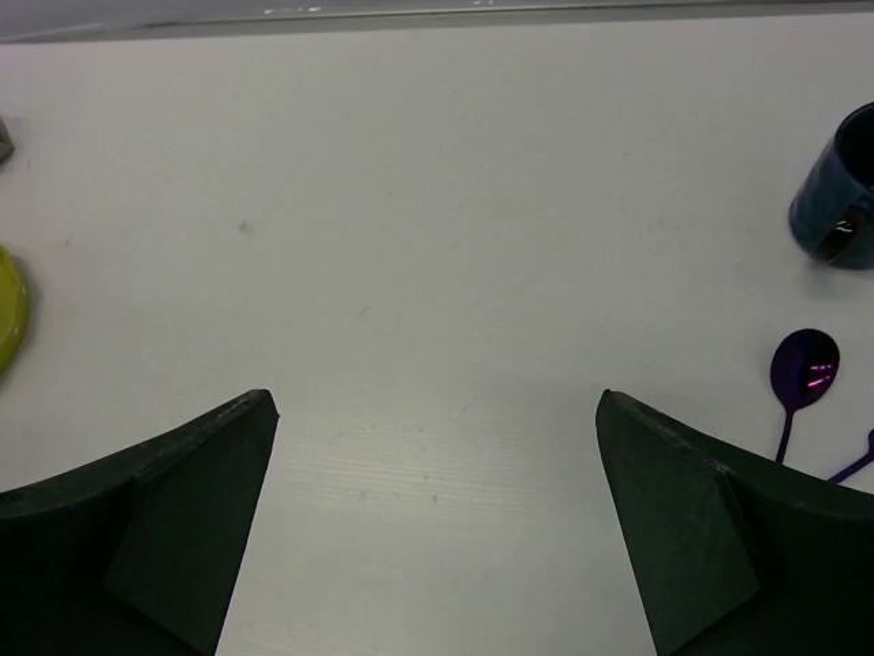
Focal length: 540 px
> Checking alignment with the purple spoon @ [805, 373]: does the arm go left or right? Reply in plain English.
For the purple spoon @ [805, 373], it's right.
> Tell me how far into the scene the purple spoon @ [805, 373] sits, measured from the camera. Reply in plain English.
Estimated at 35 cm.
